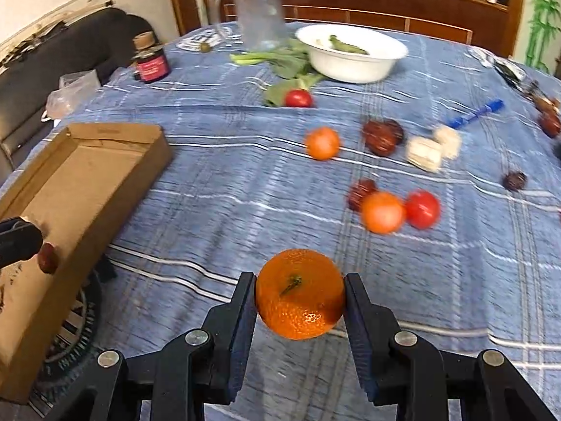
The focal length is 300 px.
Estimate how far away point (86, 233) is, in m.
0.20
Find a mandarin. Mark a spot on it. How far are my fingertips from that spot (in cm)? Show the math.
Where the fingertips would meet: pixel (299, 285), depth: about 12.9 cm
Mandarin: pixel (300, 294), depth: about 9.8 cm
Ahead = object depth - fingertip depth = 9.8 - 12.9 = -3.1 cm
Right of the fingertips: about 0.0 cm
Down from the fingertips: about -0.5 cm
Straight-line distance = sqrt(ahead^2 + right^2 + down^2) = sqrt((-3.1)^2 + 0.0^2 + (-0.5)^2) = 3.1 cm
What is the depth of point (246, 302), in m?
0.09
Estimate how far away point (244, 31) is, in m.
0.43
